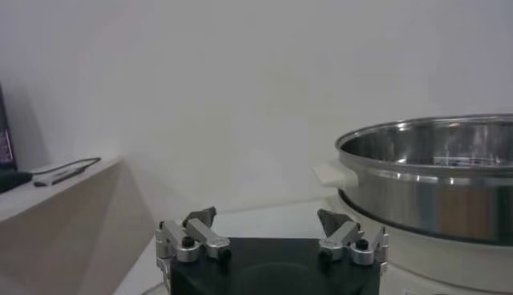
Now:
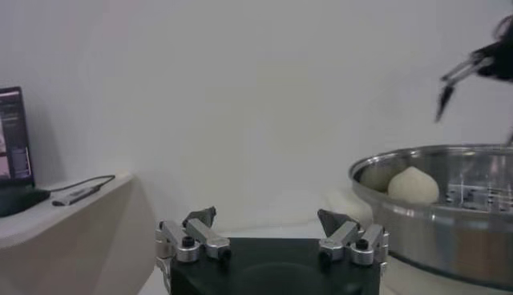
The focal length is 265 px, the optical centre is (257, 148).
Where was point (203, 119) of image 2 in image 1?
[191, 99]
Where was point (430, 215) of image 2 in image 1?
[416, 176]
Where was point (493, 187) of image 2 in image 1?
[476, 157]
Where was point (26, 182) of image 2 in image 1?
[8, 166]
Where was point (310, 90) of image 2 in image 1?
[298, 68]
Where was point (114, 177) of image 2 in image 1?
[99, 159]
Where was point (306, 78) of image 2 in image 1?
[294, 56]
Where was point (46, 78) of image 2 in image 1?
[24, 58]
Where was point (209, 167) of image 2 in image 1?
[198, 149]
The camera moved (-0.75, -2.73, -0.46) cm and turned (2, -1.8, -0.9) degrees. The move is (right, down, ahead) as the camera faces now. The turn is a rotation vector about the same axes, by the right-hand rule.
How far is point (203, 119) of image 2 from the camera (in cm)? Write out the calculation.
In image 1: (191, 99)
Lens distortion: small
Without the rotation = (191, 99) rotated by (-2, 1.8, 0.9) degrees = (201, 108)
Parallax in y = 108 - 119 = -11 px
Pixels from centre = 108 - 148 = -40 px
Depth = (focal length · move down - pixels from centre · move ahead) / parallax = (265 · (-2.73) - (-40) · (-0.46)) / (-11) = (-723.45 - 18.4) / (-11) = -741.85 / (-11) = 67.4 cm
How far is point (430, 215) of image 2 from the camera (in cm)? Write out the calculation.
In image 1: (416, 176)
Lens distortion: small
Without the rotation = (416, 176) rotated by (-2, 1.8, 0.9) degrees = (428, 189)
Parallax in y = 189 - 215 = -26 px
Pixels from centre = 189 - 148 = 41 px
Depth = (focal length · move down - pixels from centre · move ahead) / parallax = (265 · (-2.73) - 41 · (-0.46)) / (-26) = (-723.45 - (-18.86)) / (-26) = -704.59 / (-26) = 27.1 cm
